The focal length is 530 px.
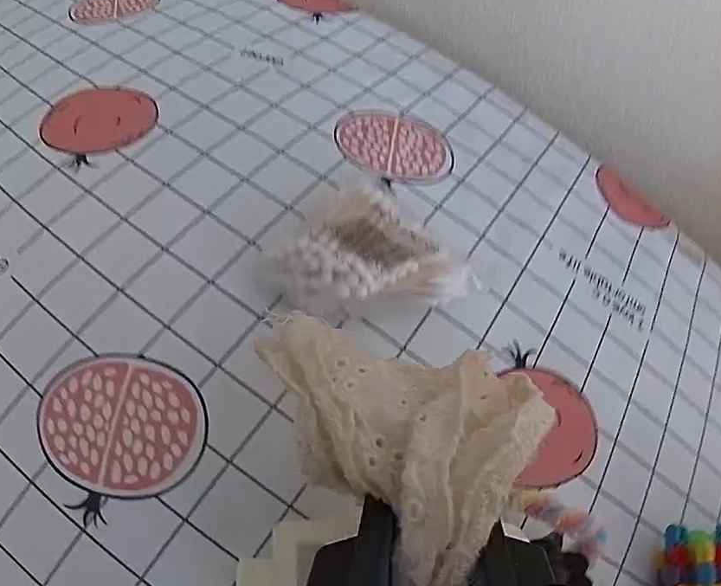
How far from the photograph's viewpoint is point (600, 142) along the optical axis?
0.40 m

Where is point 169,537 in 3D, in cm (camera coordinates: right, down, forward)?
(-7.3, 8.7, 17.3)

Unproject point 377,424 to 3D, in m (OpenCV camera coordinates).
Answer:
(0.004, 0.028, 0.113)

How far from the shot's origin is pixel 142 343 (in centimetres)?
21.1

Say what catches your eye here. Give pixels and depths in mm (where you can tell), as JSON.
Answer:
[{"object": "cotton swab bag", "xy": [357, 254], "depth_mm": 215}, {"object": "cream lace cloth", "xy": [417, 428]}]

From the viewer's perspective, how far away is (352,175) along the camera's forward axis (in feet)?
0.94

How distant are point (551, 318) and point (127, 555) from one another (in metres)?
0.23

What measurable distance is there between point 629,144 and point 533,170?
0.424 ft

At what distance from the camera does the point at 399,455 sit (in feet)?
0.35

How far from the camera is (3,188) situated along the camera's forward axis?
0.764ft

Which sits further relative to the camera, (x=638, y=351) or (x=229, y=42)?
(x=229, y=42)

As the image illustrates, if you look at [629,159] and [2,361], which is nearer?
[2,361]

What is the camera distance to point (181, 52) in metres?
0.32

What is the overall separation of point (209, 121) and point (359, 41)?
0.14m

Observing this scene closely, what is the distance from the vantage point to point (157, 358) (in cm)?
20.9

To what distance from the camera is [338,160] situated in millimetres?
290

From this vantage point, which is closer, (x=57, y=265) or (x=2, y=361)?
(x=2, y=361)

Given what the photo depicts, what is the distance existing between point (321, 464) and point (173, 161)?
205mm
